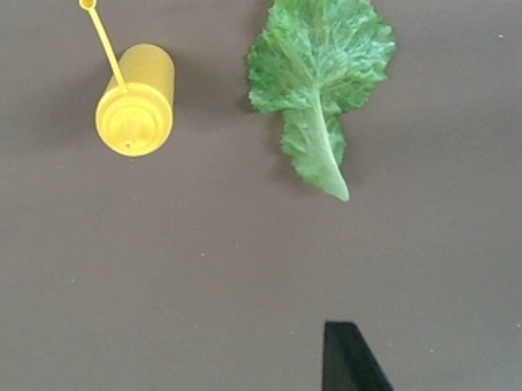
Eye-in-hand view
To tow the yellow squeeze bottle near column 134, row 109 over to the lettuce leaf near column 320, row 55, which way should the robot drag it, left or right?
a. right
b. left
a.

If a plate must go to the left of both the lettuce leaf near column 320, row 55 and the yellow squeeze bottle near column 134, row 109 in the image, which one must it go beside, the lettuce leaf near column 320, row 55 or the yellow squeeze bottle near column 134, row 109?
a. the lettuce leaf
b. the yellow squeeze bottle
b.

